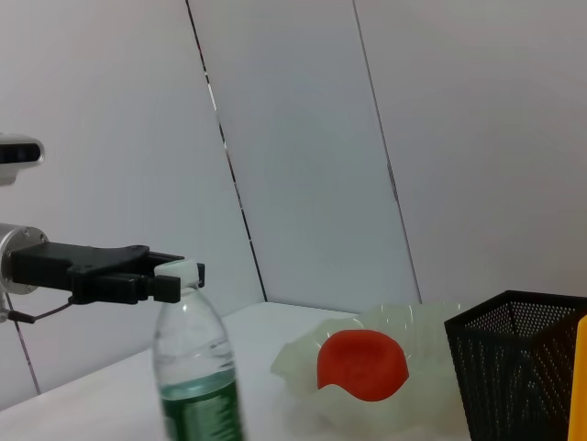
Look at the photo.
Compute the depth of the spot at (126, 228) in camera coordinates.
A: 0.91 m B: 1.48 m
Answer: A
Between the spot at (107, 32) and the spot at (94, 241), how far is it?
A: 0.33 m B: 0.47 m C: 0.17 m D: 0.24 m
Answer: A
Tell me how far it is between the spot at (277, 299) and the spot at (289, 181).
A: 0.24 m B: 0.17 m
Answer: A
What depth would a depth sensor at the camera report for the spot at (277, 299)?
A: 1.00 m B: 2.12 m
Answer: A
